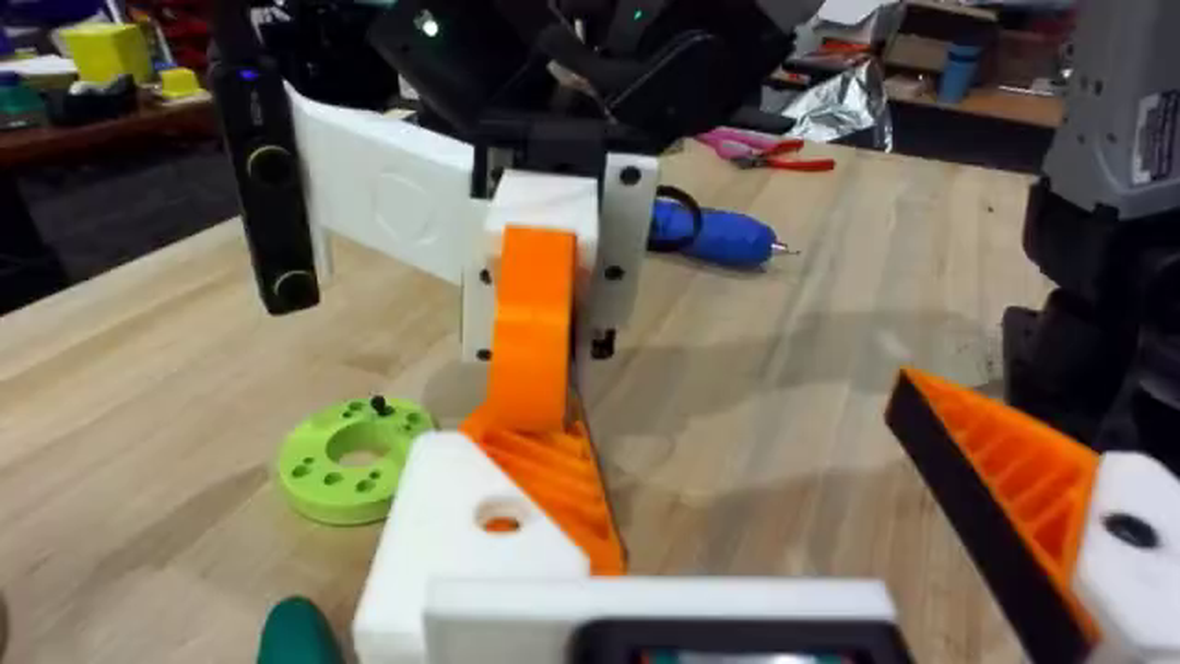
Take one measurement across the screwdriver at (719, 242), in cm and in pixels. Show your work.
Real span ≈ 4.9 cm
Edges: (715, 265), (725, 210)
Span in the image = √((725 − 715)² + (265 − 210)²) = 56 px
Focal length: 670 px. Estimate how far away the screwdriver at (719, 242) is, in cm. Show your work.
Distance = focal length × real span ÷ span in the image = 670 × 4.9 ÷ 56 = 58.6 cm
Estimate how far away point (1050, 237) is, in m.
0.394
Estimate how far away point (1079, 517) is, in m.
0.146
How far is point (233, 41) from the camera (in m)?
0.272
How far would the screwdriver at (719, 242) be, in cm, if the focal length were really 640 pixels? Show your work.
Distance = focal length × real span ÷ span in the image = 640 × 4.9 ÷ 56 = 56.0 cm
